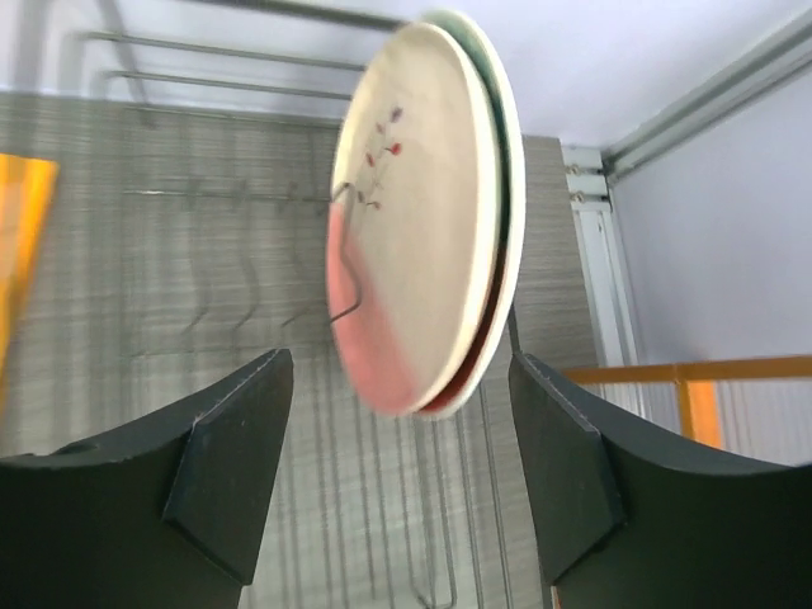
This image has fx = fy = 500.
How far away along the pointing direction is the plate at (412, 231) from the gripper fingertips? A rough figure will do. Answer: The plate at (412, 231): 11 cm.
